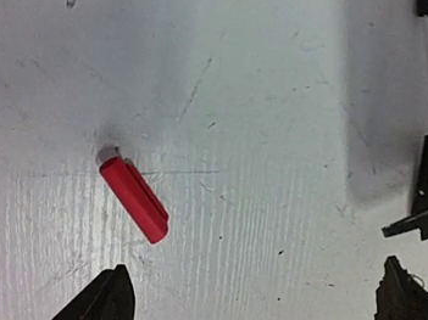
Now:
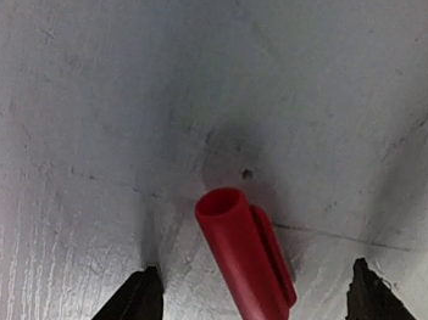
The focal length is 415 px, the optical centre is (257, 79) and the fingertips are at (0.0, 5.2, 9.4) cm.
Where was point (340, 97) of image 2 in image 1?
[147, 99]
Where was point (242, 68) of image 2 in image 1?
[100, 98]
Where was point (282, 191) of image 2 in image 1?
[137, 153]
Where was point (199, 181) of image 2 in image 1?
[97, 159]
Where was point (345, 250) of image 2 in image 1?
[182, 179]
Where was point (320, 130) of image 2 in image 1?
[143, 117]
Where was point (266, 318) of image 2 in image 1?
[155, 230]
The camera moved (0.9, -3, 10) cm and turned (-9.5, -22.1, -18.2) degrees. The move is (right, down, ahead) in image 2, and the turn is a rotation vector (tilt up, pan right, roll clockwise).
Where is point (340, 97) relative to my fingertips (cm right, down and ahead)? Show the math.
In image 1: (147, 99)
Lens distortion: small
With the camera's turn undone = (147, 99) rotated by (9.5, 22.1, 18.2) degrees = (318, 21)
Shift in y = 21 - 97 = -76 px
Pixels from centre = 21 - 79 = -58 px
Depth = (focal length * move down - pixels from centre * move ahead) / shift = (415 * (-3) - (-58) * 10) / (-76) = (-1245 - (-580)) / (-76) = -665 / (-76) = 8.8 cm
Right of the camera = (x - centre x) * depth / focal length = (340 - 257) * 8.8 / 415 = 1.8 cm
Down from the camera = (y - centre y) * depth / focal length = (97 - 79) * 8.8 / 415 = 0.4 cm
From the fingertips = (right, down, depth) - fingertips = (1.8, 0.4, 8.8) - (0.0, 5.2, 9.4) = (1.8, -4.8, -0.6) cm
Would closing now pinch that exact spot? no
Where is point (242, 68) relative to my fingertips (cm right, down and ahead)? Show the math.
In image 1: (100, 98)
Lens distortion: small
With the camera's turn undone = (100, 98) rotated by (9.5, 22.1, 18.2) degrees = (276, 7)
Shift in y = 7 - 68 = -61 px
Pixels from centre = 7 - 79 = -72 px
Depth = (focal length * move down - pixels from centre * move ahead) / shift = (415 * (-3) - (-72) * 10) / (-61) = (-1245 - (-720)) / (-61) = -525 / (-61) = 8.6 cm
Right of the camera = (x - centre x) * depth / focal length = (242 - 257) * 8.6 / 415 = -0.3 cm
Down from the camera = (y - centre y) * depth / focal length = (68 - 79) * 8.6 / 415 = -0.2 cm
From the fingertips = (right, down, depth) - fingertips = (-0.3, -0.2, 8.6) - (0.0, 5.2, 9.4) = (-0.3, -5.4, -0.8) cm
Would closing now pinch that exact spot? no
